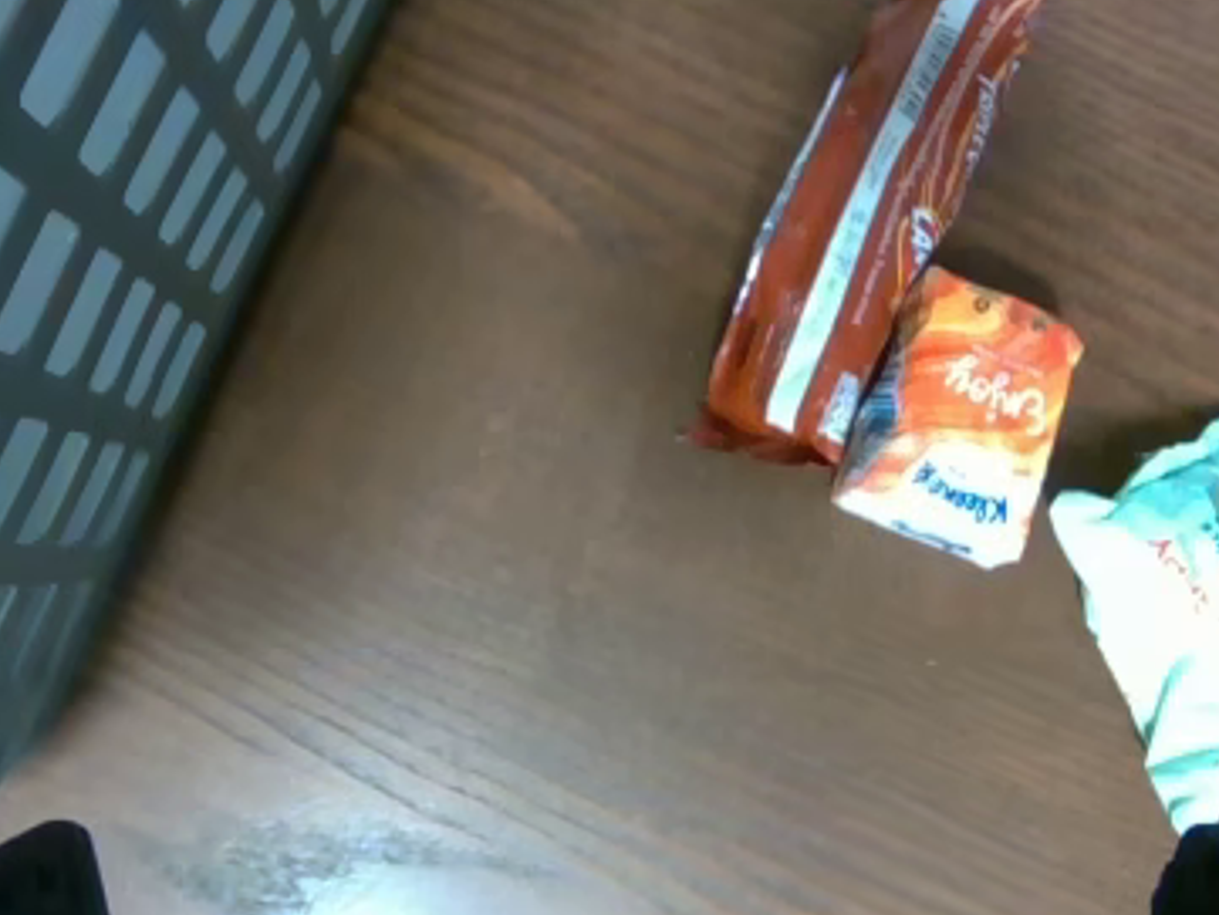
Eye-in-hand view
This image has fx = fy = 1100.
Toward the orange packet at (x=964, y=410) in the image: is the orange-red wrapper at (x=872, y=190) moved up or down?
down
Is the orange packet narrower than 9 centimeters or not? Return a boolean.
true
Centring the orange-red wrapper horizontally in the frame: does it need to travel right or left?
left
